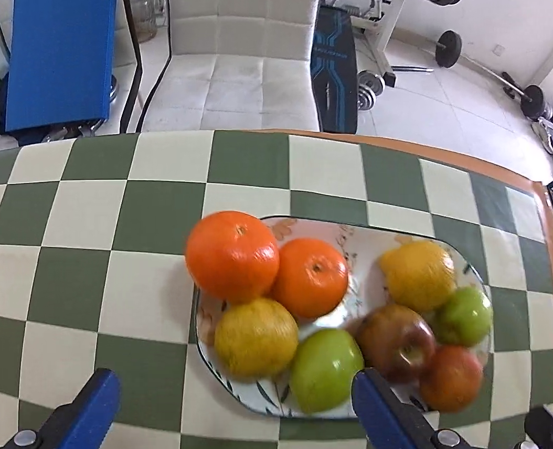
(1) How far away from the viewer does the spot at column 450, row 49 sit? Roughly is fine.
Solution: 165 cm
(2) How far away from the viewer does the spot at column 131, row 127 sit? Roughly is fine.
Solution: 72 cm
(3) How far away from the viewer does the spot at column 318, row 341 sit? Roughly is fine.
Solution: 21 cm
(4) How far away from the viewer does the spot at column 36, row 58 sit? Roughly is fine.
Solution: 55 cm
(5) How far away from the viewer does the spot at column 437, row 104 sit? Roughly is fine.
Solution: 158 cm
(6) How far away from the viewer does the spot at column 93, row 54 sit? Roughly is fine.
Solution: 59 cm
